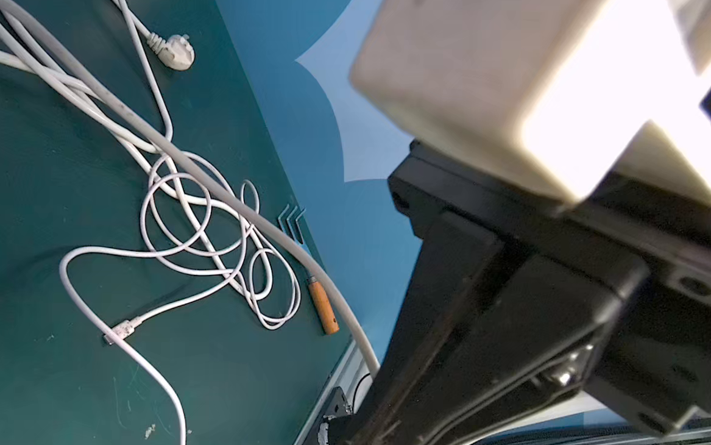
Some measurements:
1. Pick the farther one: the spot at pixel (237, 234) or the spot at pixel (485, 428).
spot at pixel (237, 234)
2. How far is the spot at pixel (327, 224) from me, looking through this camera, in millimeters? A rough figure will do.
753
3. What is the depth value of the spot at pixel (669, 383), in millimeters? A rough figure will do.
127
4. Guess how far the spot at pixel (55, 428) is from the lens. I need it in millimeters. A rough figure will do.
198
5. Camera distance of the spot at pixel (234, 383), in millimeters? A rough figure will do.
372
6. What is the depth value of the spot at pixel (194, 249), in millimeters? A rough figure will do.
379
